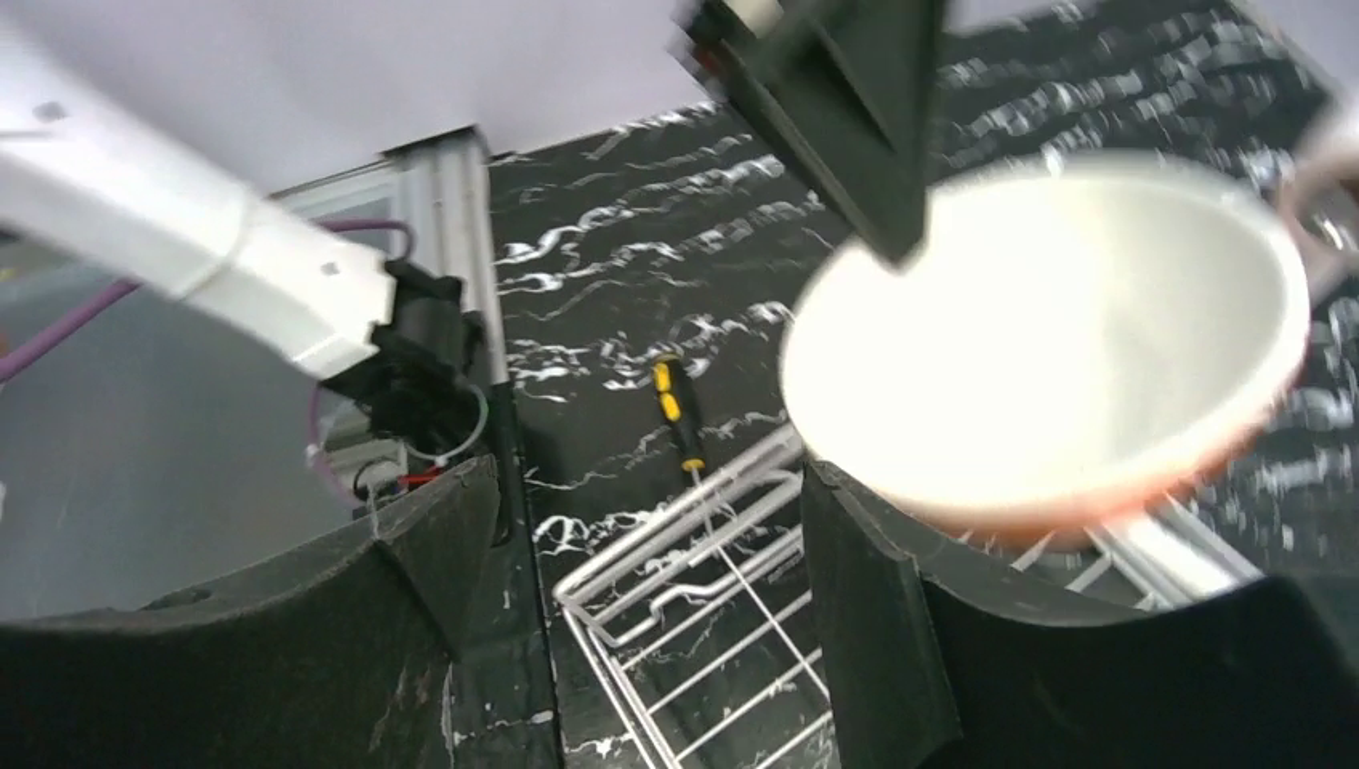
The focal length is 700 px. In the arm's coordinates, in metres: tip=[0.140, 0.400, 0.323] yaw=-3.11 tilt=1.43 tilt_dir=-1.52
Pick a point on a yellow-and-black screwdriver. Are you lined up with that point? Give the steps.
Yellow-and-black screwdriver: at (672, 380)
Where the gripper would land, going straight down: (735, 690)
Offset right in the image: about -0.032 m
Offset up in the image: about 0.199 m
Image right, in the arm's axes = (cos(yaw), sin(yaw)) = (cos(-3.11), sin(-3.11)) = (-1.000, -0.032)
Image up, in the arm's axes = (-sin(yaw), cos(yaw)) = (0.032, -1.000)
Move = offset right * image right + offset up * image up = -0.032 * (-1.000, -0.032) + 0.199 * (0.032, -1.000) = (0.038, -0.198) m
Target = tip + move = (0.140, 0.400) + (0.038, -0.198) = (0.178, 0.202) m
Distance to move = sqrt(0.038^2 + (-0.198)^2) = 0.202 m
Lined up (within 0.02 m)? 0.202 >= 0.02, so no
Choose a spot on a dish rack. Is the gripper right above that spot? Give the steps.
Dish rack: at (691, 567)
Where the gripper would land, going straight down: (735, 690)
Offset right in the image: about -0.025 m
Offset up in the image: about 0.075 m
Image right, in the arm's axes = (cos(yaw), sin(yaw)) = (cos(-3.11), sin(-3.11)) = (-1.000, -0.032)
Image up, in the arm's axes = (-sin(yaw), cos(yaw)) = (0.032, -1.000)
Move = offset right * image right + offset up * image up = -0.025 * (-1.000, -0.032) + 0.075 * (0.032, -1.000) = (0.027, -0.074) m
Target = tip + move = (0.140, 0.400) + (0.027, -0.074) = (0.167, 0.326) m
Distance to move = sqrt(0.027^2 + (-0.074)^2) = 0.079 m
Lined up (within 0.02 m)? 0.079 >= 0.02, so no
